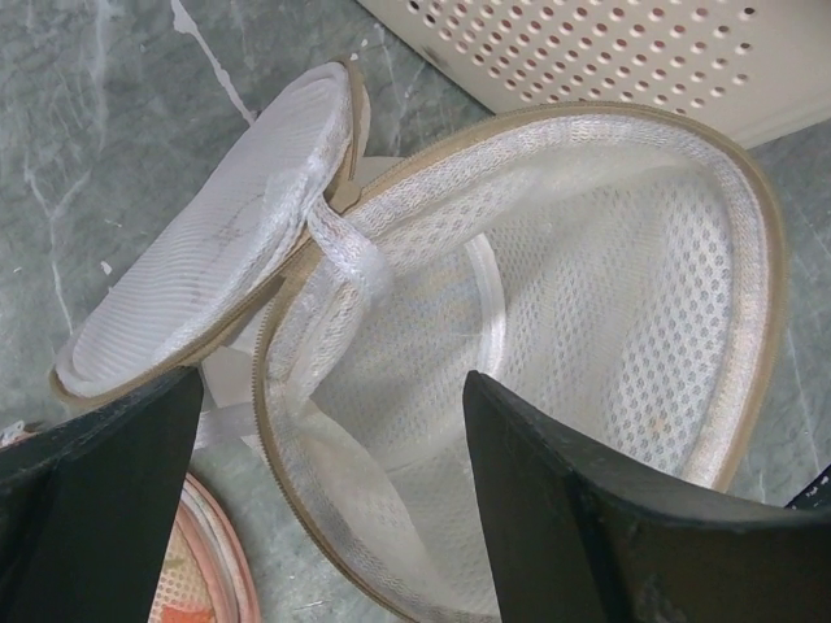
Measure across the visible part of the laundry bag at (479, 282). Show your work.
True size ≈ 14.1 cm
Opposite edges: (314, 541), (595, 104)
Apparent size = √((595 - 314)² + (541 - 104)²) = 520 px
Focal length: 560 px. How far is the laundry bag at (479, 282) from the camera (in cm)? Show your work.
Depth = focal length · true size / apparent size = 560 · 14.1 / 520 = 15.2 cm
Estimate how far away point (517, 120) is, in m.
0.146
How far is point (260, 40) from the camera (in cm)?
29.9
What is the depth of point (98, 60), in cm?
28.0
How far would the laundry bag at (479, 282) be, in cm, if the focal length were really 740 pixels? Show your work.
Depth = focal length · true size / apparent size = 740 · 14.1 / 520 = 20.1 cm
